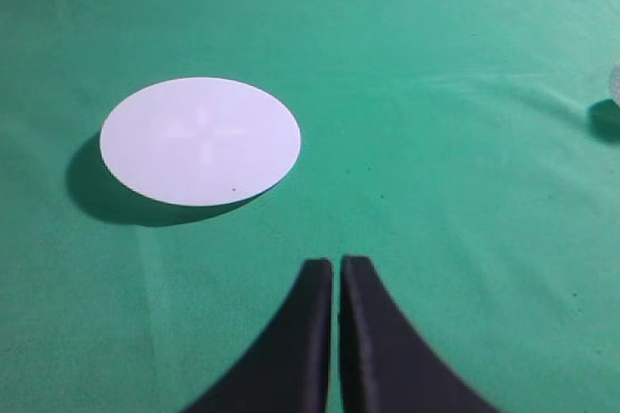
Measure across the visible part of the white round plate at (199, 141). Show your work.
Real span ≈ 11.8 cm
Edge pixels: (100, 141), (300, 141)
Span in the image = 300 − 100 = 200 px
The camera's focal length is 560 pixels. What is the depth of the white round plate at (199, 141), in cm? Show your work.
Depth = focal length × real span ÷ span in the image = 560 × 11.8 ÷ 200 = 33.0 cm
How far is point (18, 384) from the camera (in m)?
0.234
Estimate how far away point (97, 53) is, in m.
0.442
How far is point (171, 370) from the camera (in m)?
0.239
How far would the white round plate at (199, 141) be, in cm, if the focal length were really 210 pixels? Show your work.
Depth = focal length × real span ÷ span in the image = 210 × 11.8 ÷ 200 = 12.4 cm
